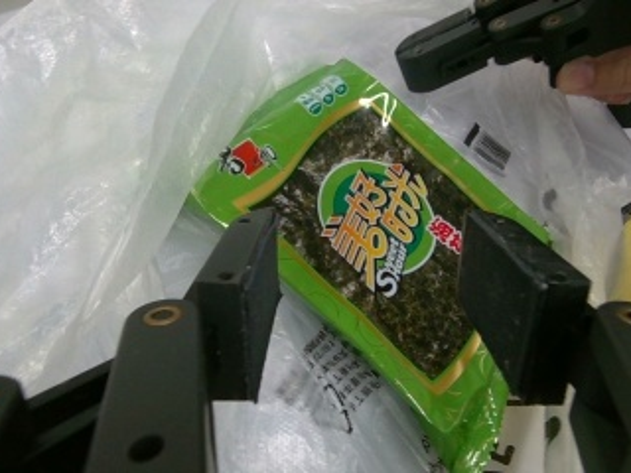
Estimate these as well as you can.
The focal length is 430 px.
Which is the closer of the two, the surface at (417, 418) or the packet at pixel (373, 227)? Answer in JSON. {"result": "surface at (417, 418)"}
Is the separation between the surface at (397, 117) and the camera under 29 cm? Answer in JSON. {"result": true}
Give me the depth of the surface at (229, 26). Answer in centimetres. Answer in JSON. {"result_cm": 21.4}
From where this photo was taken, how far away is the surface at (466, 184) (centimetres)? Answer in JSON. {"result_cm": 18.8}
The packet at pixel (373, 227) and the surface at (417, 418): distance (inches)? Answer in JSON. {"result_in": 2.7}
